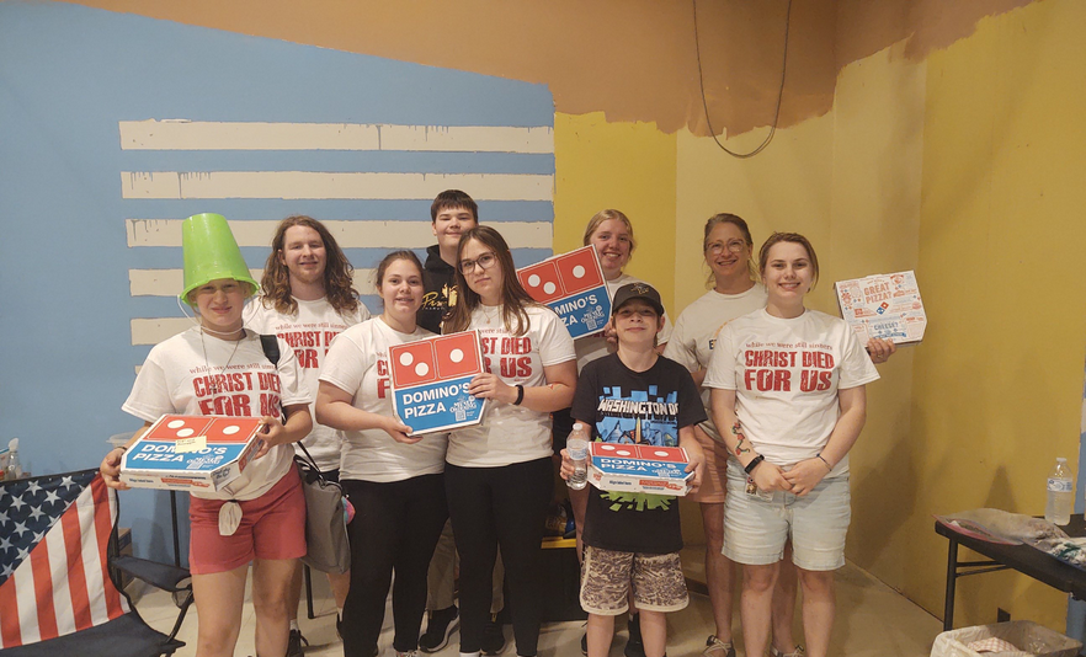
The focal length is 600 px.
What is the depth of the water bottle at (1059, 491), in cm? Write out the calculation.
Edge pixels: (1062, 457), (1058, 525)
Real size ≈ 24.8 cm
Size in the image = √((1062 - 1058)² + (525 - 457)²) = 68 px
Depth = focal length · real size / size in the image = 600 · 24.8 / 68 = 218.8 cm
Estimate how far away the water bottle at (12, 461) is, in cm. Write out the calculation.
Edge pixels: (12, 438), (12, 479)
Real size ≈ 21.2 cm
Size in the image = 479 - 438 = 41 px
Depth = focal length · real size / size in the image = 600 · 21.2 / 41 = 310.2 cm
